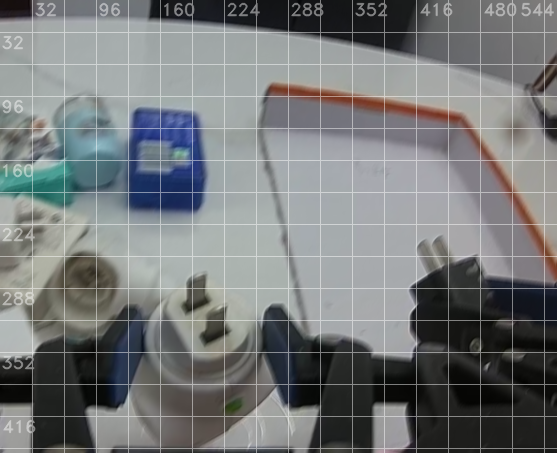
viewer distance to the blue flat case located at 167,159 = 343 millimetres.
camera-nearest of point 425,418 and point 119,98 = Point 425,418.
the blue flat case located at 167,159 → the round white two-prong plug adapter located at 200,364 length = 240 millimetres.
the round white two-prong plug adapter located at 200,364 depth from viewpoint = 129 millimetres.
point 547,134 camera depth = 656 millimetres.
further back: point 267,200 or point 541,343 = Point 267,200.
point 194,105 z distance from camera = 455 millimetres.
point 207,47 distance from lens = 549 millimetres.
